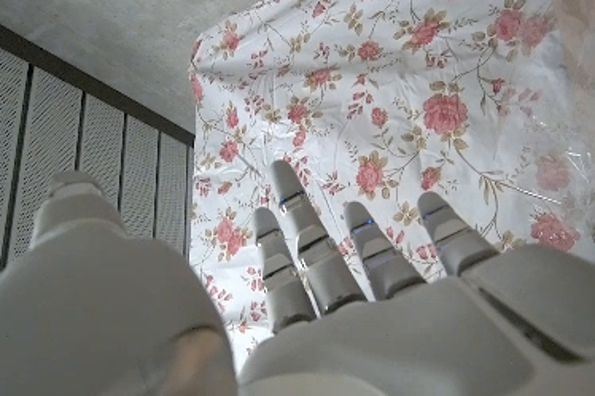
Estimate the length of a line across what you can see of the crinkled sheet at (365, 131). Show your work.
Real span ≈ 85.2 cm
Endpoints: (194, 181), (564, 74)
Span in the image = √((564 − 194)² + (181 − 74)²) = 385 px
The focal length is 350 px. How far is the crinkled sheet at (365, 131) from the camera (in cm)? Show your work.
Distance = focal length × real span / span in the image = 350 × 85.2 / 385 = 77.5 cm
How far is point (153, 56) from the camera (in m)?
1.414
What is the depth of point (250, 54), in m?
1.012
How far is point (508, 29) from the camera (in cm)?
68.8
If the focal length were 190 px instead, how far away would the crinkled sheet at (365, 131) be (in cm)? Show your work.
Distance = focal length × real span / span in the image = 190 × 85.2 / 385 = 42.0 cm
